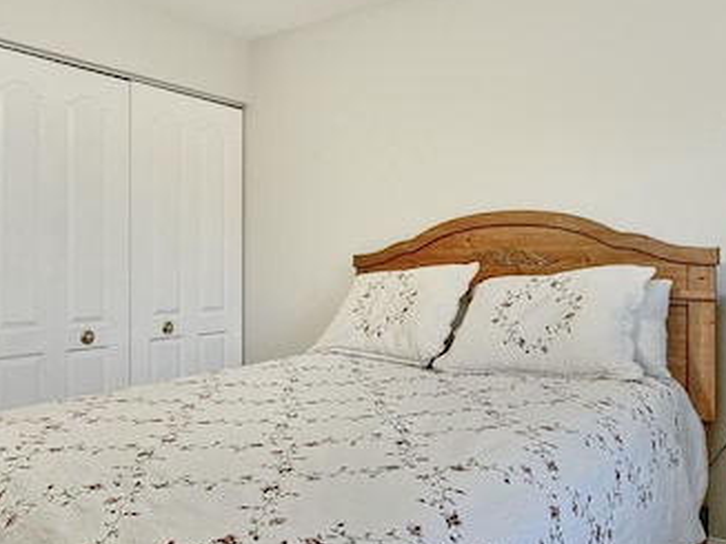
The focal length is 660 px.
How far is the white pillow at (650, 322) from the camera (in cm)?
235.4
